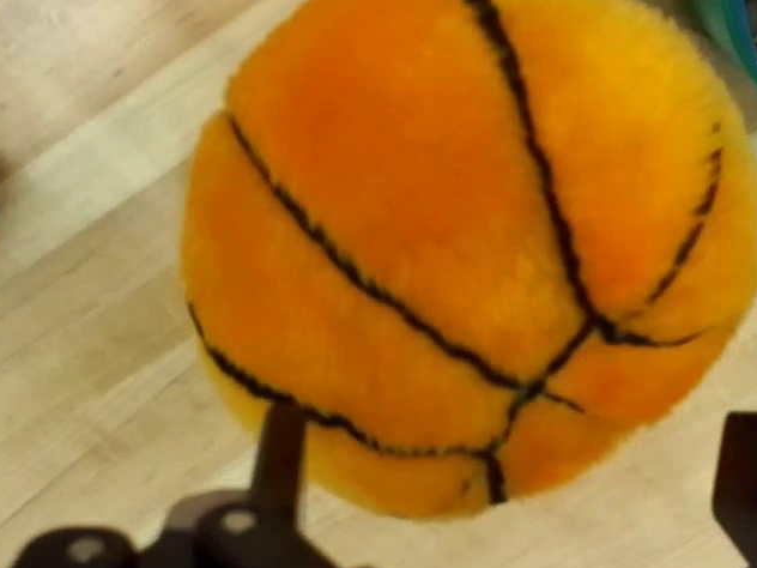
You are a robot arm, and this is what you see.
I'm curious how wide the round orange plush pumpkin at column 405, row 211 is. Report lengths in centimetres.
approximately 12.0 cm
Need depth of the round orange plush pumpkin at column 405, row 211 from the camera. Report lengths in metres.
approximately 0.160 m
